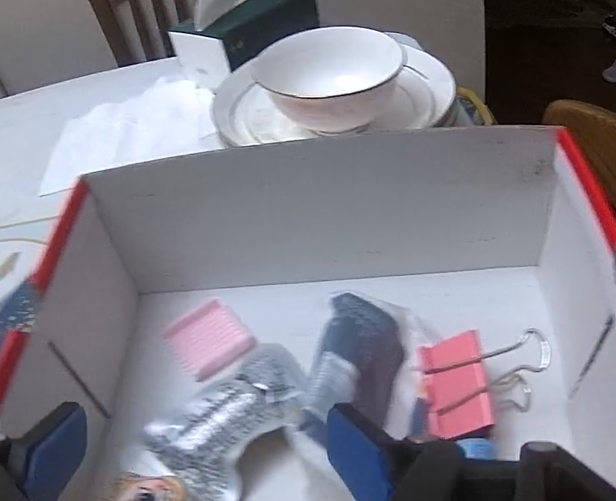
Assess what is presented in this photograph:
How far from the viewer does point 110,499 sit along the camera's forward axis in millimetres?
246

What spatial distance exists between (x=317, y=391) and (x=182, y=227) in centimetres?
15.4

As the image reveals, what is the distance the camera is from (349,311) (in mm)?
269

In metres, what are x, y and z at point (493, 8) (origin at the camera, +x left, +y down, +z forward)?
(-0.942, -1.170, 2.405)

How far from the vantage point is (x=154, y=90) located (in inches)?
23.31

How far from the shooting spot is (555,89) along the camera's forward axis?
1892 millimetres

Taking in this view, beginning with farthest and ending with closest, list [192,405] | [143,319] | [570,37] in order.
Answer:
[570,37], [143,319], [192,405]

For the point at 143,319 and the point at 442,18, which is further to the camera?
the point at 442,18

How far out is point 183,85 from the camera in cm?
58.5

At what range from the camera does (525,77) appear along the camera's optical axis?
1.957 metres

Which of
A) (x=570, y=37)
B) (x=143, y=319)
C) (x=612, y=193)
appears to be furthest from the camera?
(x=570, y=37)

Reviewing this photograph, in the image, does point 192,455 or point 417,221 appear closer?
point 192,455

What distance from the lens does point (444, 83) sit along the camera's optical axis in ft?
1.432

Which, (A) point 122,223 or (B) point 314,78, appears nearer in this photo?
(A) point 122,223

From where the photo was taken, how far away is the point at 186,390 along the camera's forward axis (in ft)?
1.041

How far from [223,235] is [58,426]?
0.763 ft

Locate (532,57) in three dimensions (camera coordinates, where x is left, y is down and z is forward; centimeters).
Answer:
(-95.7, -79.5, 206.4)

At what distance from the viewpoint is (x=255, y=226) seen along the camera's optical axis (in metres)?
0.333

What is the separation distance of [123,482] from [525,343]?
242 millimetres

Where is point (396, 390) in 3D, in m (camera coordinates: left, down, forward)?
(-0.044, 0.067, 0.260)

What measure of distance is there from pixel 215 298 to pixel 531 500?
0.302m

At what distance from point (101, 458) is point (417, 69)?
0.396 m

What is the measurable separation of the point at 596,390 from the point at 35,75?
1507 millimetres
